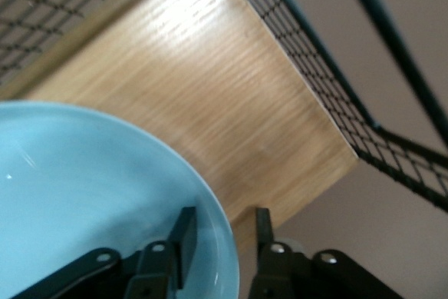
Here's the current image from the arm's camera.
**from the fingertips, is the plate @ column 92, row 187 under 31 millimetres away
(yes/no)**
no

